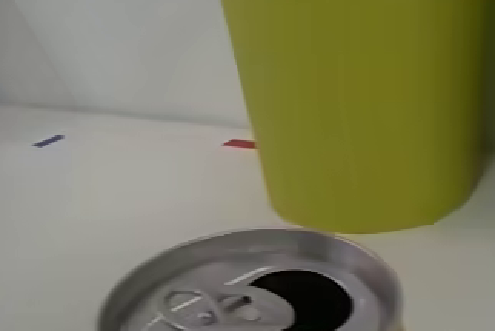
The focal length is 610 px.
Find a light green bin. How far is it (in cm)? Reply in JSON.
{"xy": [358, 20], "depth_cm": 33.6}
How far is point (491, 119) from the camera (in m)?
0.487
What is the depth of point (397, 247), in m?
0.384
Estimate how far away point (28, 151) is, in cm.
65.9
